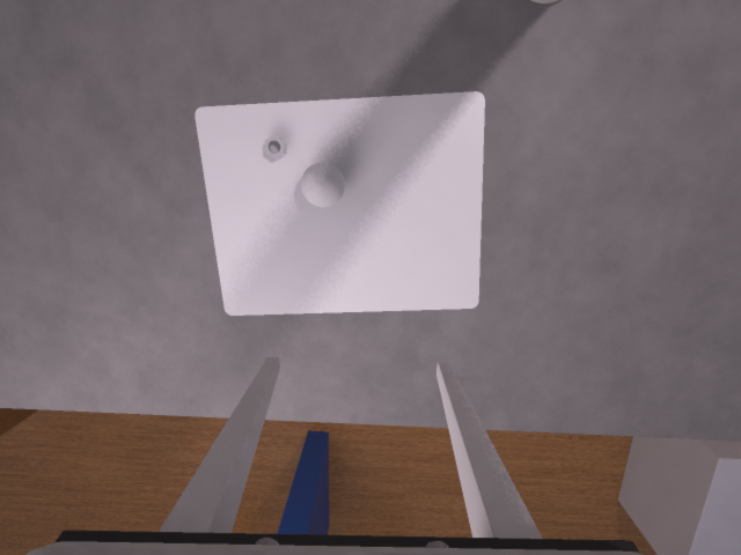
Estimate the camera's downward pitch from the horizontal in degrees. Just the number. 75
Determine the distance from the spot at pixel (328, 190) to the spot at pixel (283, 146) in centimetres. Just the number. 9.3
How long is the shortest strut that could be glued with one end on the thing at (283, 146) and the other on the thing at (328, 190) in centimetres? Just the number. 4.0
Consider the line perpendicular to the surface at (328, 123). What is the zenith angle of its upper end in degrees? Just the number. 0
